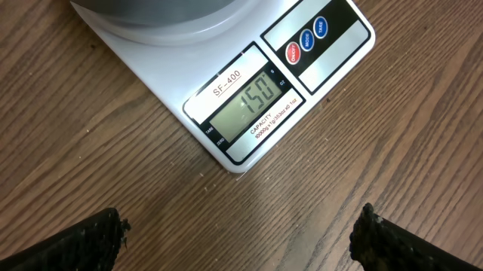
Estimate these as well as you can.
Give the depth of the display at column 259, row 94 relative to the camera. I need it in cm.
Depth: 16.8 centimeters.
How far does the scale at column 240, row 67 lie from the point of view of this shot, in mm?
Somewhere near 166 millimeters.
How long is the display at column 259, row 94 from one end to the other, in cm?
5.1 centimeters or so.
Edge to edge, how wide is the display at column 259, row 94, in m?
Maybe 0.020 meters.
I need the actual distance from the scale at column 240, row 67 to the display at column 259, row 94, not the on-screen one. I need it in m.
I get 0.022 meters.
